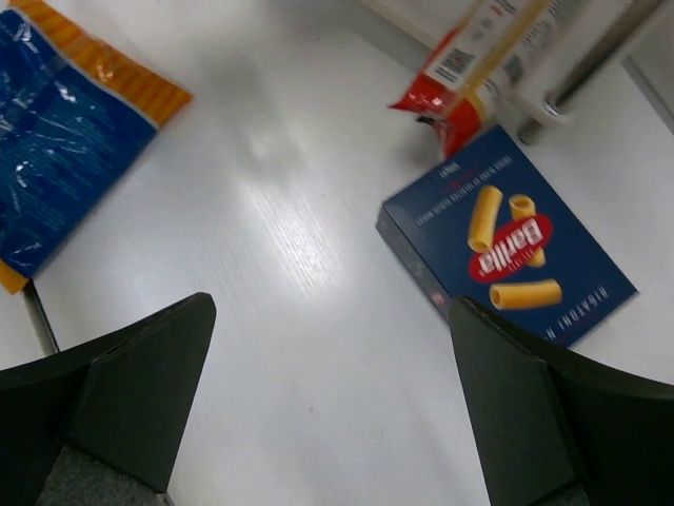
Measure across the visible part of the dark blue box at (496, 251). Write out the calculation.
Actual size ≈ 18.8 cm
Endpoints: (430, 172), (572, 342)
Size in the image = sqrt((572 - 430)^2 + (342 - 172)^2) = 222 px
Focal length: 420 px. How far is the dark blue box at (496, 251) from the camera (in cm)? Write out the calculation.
Distance from the camera = focal length * actual size / size in the image = 420 * 18.8 / 222 = 35.6 cm
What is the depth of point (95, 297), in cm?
41.7
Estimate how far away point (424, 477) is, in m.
0.391
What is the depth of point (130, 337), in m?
0.100
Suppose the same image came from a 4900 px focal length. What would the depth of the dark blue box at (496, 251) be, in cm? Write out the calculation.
Distance from the camera = focal length * actual size / size in the image = 4900 * 18.8 / 222 = 415.0 cm
